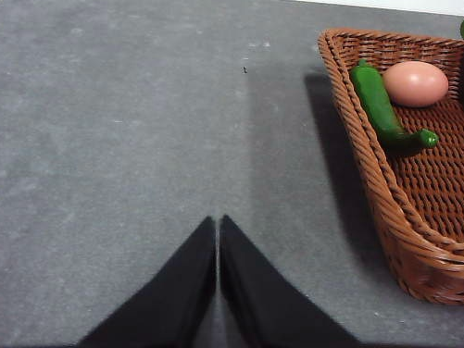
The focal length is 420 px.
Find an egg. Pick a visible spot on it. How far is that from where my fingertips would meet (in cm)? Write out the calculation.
Where the fingertips would meet: at (221, 227), depth ≈ 12.3 cm
Egg: at (415, 84), depth ≈ 39.2 cm
Ahead = object depth − fingertip depth = 39.2 − 12.3 = 26.9 cm
Right of the fingertips ≈ 18.2 cm
Down from the fingertips ≈ -6.8 cm
Straight-line distance = √(ahead² + right² + down²) = √(26.9² + 18.2² + (-6.8)²) = 33.2 cm
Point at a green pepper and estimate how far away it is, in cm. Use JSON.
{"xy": [382, 108], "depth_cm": 35.1}
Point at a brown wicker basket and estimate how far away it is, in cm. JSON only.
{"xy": [415, 228], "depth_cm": 20.5}
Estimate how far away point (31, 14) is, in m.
0.566
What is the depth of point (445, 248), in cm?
19.5
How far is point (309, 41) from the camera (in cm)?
57.0
